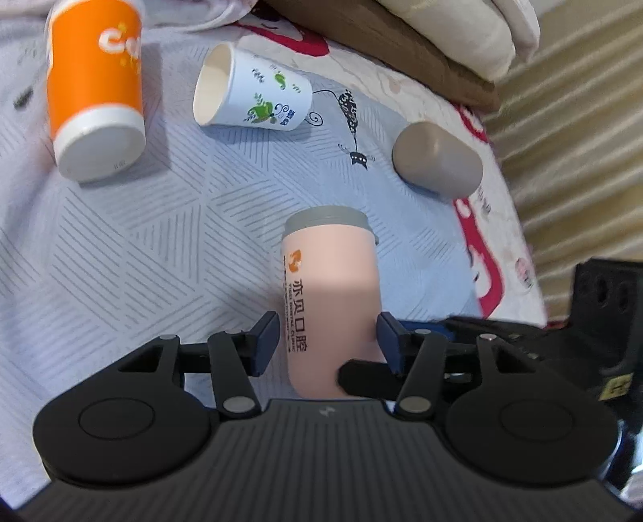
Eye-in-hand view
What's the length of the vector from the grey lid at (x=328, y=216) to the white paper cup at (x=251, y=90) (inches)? It's about 4.1 in.
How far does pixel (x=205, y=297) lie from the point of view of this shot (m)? Around 0.174 m.
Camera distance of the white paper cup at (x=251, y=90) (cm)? Roughly 18.3 cm from the viewpoint.
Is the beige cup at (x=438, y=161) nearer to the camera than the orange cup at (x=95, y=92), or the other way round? The orange cup is in front.
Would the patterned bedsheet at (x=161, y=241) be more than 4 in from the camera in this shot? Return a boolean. True
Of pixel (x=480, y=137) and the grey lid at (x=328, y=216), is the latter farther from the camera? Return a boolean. False
